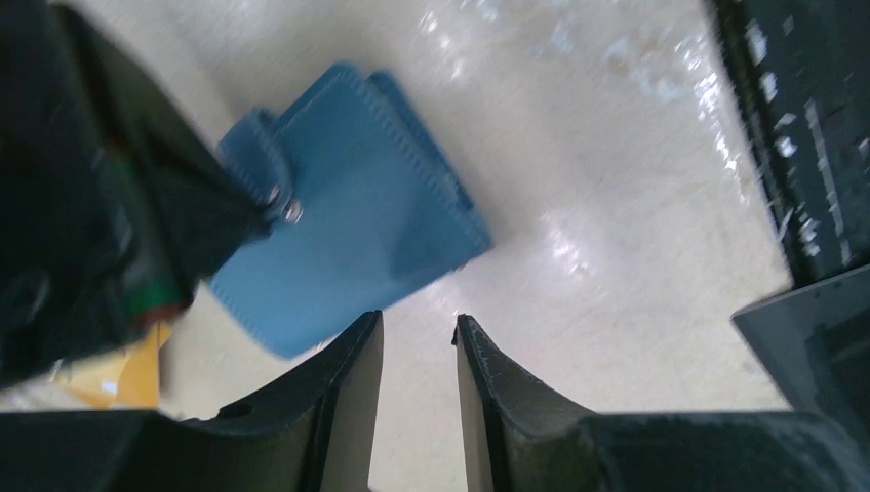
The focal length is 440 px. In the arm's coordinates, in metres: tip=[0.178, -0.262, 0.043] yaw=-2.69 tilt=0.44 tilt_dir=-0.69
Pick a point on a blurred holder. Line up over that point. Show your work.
Blurred holder: pixel (350, 205)
Where the gripper would land: (430, 291)
Offset right in the picture ≈ -0.029 m
Offset up in the picture ≈ 0.032 m
Picture right, in the arm's axes = (cos(yaw), sin(yaw)) = (cos(-2.69), sin(-2.69)) = (-0.900, -0.436)
Picture up, in the arm's axes = (-sin(yaw), cos(yaw)) = (0.436, -0.900)
Move = offset right × picture right + offset up × picture up = -0.029 × (-0.900, -0.436) + 0.032 × (0.436, -0.900) = (0.040, -0.016) m
Target = tip + move = (0.178, -0.262) + (0.040, -0.016) = (0.218, -0.278) m
Length of the move = √(0.040² + (-0.016)²) = 0.043 m
Lined up before the move (within 0.02 m)? 0.043 ≥ 0.02, so no
